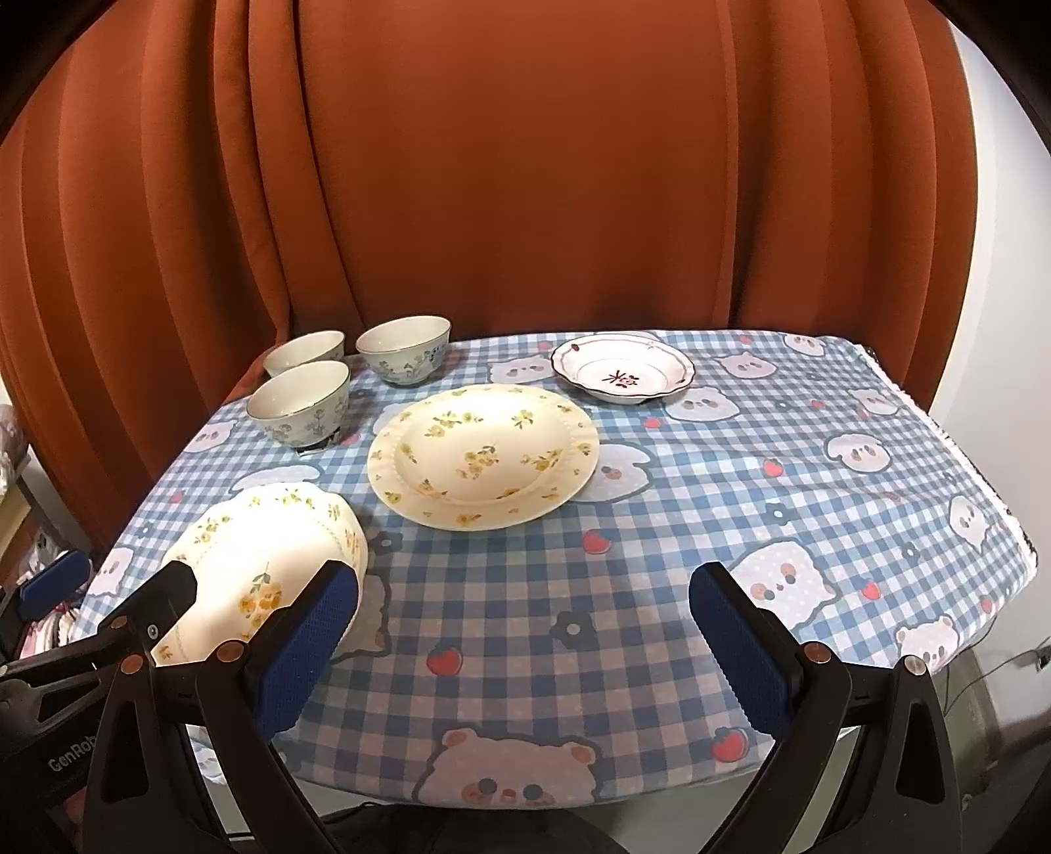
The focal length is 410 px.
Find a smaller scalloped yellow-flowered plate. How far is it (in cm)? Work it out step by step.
Location: (472, 458)
Endpoints: (368, 457), (596, 457)
Size in the image = 596 − 368 = 228 px
Real size ≈ 19.7 cm
Distance = focal length × real size ÷ size in the image = 410 × 19.7 ÷ 228 = 35.4 cm
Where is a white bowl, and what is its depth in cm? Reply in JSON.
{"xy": [402, 351], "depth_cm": 44.1}
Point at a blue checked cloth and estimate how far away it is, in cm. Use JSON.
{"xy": [538, 662], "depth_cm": 22.4}
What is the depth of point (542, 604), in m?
0.258
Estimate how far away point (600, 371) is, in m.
0.499
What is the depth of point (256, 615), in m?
0.238
